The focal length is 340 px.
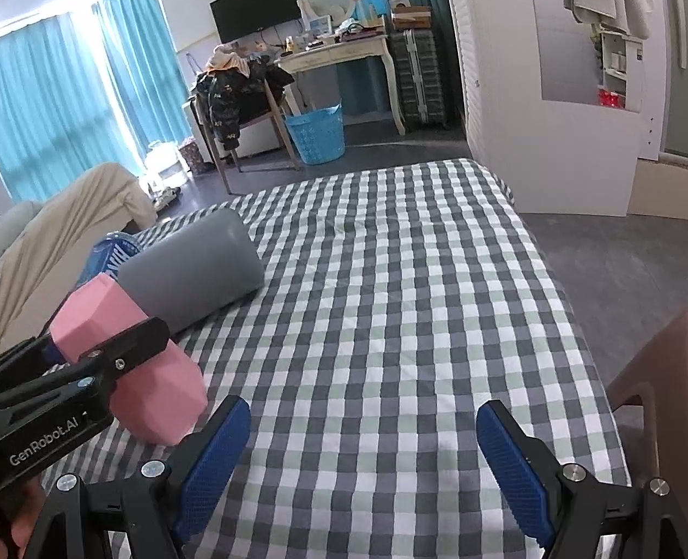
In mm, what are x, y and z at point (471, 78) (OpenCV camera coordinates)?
(481, -808, 1091)

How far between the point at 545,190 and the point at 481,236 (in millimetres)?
1027

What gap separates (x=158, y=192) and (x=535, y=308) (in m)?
2.81

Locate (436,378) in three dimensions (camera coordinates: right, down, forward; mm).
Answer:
(48, 51, 165)

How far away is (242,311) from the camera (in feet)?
0.81

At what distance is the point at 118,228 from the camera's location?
1.40m

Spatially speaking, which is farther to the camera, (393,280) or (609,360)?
(609,360)

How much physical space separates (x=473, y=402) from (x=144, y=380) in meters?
0.17

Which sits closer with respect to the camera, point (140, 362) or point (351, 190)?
point (140, 362)

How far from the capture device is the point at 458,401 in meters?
0.15

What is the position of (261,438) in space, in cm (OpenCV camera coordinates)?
(-4.5, 8.4, 16.1)

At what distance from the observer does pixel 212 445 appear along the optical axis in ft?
0.27

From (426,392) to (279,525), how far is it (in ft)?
0.33

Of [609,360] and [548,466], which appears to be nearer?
[548,466]

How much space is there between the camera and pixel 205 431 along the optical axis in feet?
0.29

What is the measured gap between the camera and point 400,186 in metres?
0.34

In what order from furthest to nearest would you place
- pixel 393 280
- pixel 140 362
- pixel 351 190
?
pixel 351 190, pixel 393 280, pixel 140 362

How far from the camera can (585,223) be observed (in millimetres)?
998

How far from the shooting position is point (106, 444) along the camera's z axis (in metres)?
0.18

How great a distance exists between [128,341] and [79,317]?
0.102 feet

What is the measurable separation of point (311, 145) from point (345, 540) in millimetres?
2010

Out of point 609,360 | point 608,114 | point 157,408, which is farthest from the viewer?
point 608,114

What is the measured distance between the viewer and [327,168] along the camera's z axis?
188.2cm
